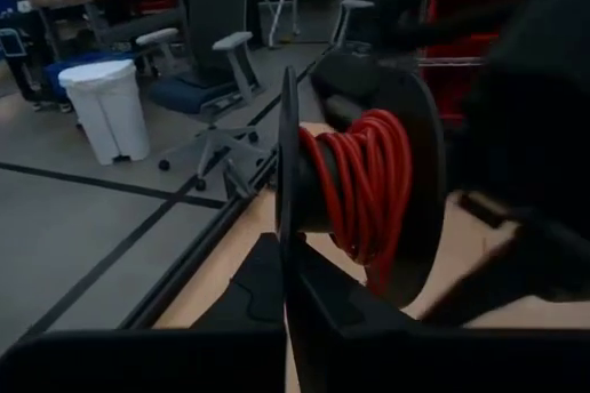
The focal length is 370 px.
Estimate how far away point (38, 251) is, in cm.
178.5
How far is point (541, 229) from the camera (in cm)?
12.3
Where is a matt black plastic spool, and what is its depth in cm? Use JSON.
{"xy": [403, 96], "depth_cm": 12.6}
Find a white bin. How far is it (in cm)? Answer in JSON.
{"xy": [100, 83], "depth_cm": 214.8}
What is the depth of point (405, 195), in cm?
11.4
